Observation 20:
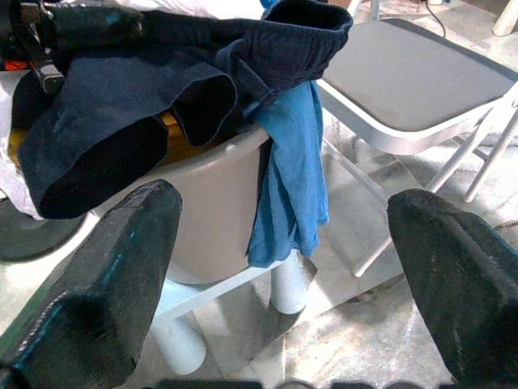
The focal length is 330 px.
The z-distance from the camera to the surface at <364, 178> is 79.0 cm.
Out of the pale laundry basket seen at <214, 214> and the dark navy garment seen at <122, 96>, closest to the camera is the dark navy garment.
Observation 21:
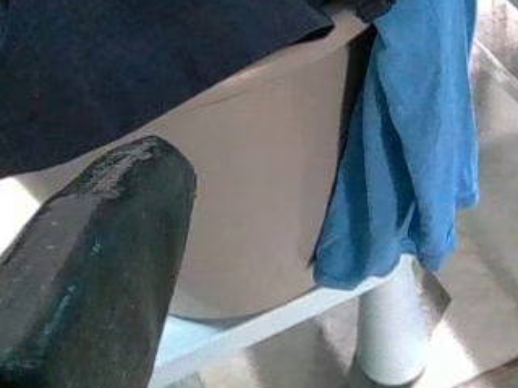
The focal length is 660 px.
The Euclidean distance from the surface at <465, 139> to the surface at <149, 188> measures 33.9 cm.
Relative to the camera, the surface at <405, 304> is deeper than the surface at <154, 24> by 43.8 cm.
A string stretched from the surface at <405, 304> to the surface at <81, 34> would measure 51.7 cm.
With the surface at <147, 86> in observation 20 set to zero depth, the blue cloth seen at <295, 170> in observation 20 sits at 11.5 cm.
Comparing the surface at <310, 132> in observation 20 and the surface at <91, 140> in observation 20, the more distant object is the surface at <310, 132> in observation 20.
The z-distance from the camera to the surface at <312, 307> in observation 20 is 76.0 cm.
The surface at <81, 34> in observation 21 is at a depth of 21.9 cm.
